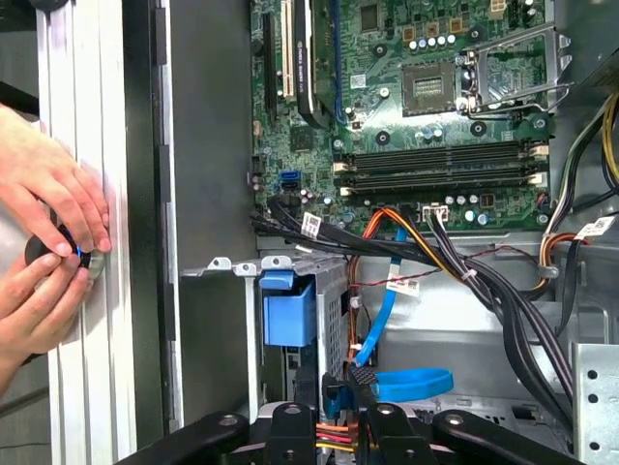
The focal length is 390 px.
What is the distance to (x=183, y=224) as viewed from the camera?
0.724 feet

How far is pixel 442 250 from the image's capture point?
26.4 cm

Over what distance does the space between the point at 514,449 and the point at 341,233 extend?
0.18 m

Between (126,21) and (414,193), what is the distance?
0.750 feet

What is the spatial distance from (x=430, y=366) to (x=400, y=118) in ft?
0.70

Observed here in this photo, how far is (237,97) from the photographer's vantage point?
1.075ft

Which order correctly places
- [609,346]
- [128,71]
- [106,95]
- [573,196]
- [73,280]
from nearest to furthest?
1. [609,346]
2. [128,71]
3. [573,196]
4. [73,280]
5. [106,95]

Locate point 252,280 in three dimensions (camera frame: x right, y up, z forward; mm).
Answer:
(-30, -24, 211)

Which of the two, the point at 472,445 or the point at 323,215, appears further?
the point at 323,215

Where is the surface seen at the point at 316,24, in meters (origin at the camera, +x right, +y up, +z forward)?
(0.007, 0.152, 0.274)

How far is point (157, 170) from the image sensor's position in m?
0.21

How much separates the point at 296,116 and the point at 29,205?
27.8cm

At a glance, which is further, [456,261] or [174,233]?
[456,261]

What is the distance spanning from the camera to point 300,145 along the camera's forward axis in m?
0.34

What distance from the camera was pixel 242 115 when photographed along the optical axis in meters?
0.34

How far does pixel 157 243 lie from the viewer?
0.682ft

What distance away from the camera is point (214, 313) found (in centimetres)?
28.2

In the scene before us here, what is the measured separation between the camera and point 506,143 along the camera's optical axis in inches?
11.39

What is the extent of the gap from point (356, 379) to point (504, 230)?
0.21 m

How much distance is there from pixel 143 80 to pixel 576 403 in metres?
0.26

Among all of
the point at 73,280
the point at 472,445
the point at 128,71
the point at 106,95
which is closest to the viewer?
the point at 472,445

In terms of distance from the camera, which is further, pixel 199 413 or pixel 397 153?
pixel 397 153

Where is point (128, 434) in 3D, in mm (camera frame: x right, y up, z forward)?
(-203, -224, 432)
